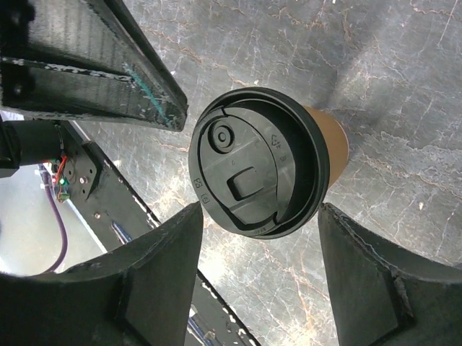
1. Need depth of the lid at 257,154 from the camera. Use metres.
Around 0.16 metres.
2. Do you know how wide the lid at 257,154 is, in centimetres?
Around 8 centimetres.
